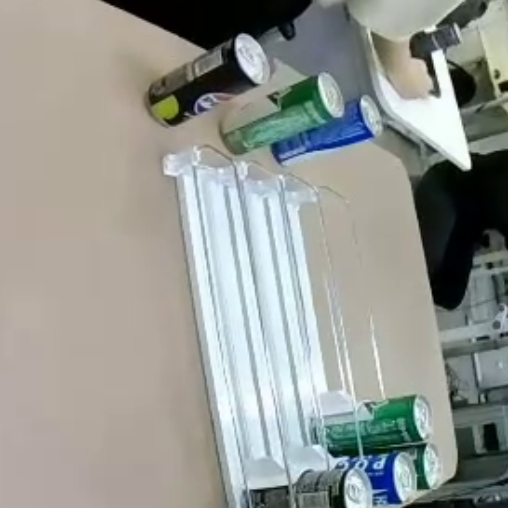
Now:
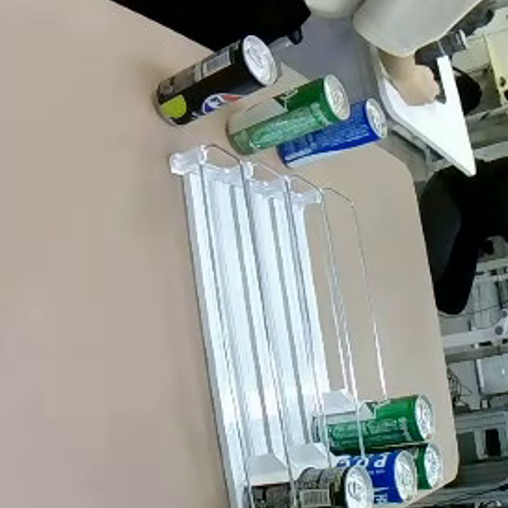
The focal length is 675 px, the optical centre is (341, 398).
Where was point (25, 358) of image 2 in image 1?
[19, 365]
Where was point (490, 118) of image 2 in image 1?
[484, 110]
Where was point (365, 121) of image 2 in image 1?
[360, 119]
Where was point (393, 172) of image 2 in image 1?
[388, 169]
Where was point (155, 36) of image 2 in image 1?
[146, 36]
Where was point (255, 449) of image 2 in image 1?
[253, 452]
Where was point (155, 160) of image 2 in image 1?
[148, 162]
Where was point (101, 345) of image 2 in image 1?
[96, 350]
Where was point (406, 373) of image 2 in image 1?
[404, 372]
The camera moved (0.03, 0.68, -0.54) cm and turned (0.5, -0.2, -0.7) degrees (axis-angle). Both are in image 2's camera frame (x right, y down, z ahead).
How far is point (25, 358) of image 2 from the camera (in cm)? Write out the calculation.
In image 1: (19, 365)
Lens distortion: too large to triangulate
Depth: about 45.1 cm
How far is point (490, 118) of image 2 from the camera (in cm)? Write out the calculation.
In image 1: (484, 110)
Lens distortion: too large to triangulate
Depth: about 391.6 cm
